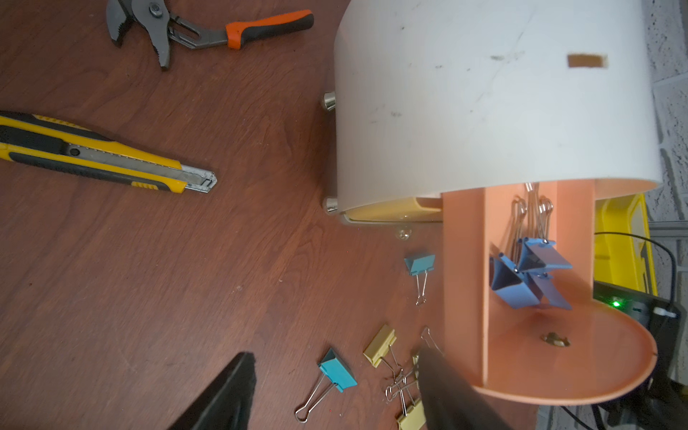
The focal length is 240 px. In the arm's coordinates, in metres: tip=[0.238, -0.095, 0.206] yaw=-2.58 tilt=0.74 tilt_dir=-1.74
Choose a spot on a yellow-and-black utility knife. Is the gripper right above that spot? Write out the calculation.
Yellow-and-black utility knife: pixel (96, 156)
Where the gripper would land: (244, 279)
Gap right in the picture ≈ -0.118 m
Gap up in the picture ≈ 0.105 m
Picture right, in the arm's axes = (cos(yaw), sin(yaw)) = (cos(-2.58), sin(-2.58)) = (-0.846, -0.533)
Picture up, in the arm's axes = (-sin(yaw), cos(yaw)) = (0.533, -0.846)
Move = gap right × picture right + gap up × picture up = -0.118 × (-0.846, -0.533) + 0.105 × (0.533, -0.846) = (0.156, -0.026) m
Goal = tip + move = (0.238, -0.095) + (0.156, -0.026) = (0.394, -0.121) m
Distance to move = √(0.156² + (-0.026)²) = 0.158 m
Lined up (within 0.02 m)? 0.158 ≥ 0.02, so no
